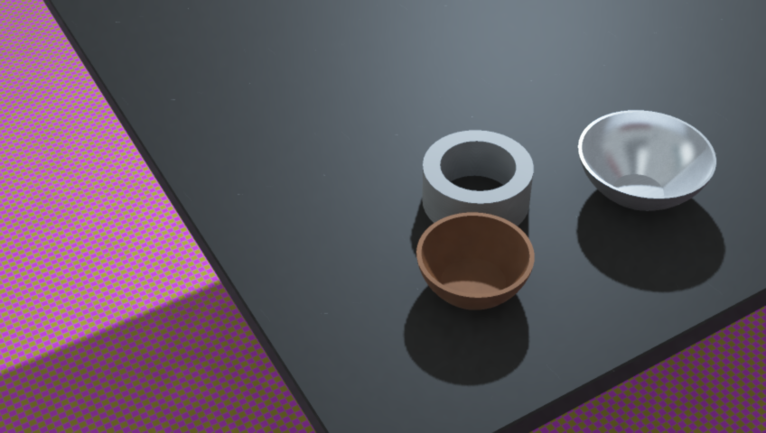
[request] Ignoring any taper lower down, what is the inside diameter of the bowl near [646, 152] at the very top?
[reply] 0.129 meters
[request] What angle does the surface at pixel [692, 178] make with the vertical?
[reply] 40°
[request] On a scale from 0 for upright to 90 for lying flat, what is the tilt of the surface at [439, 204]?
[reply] 0°
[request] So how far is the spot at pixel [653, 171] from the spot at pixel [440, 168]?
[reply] 0.232 meters
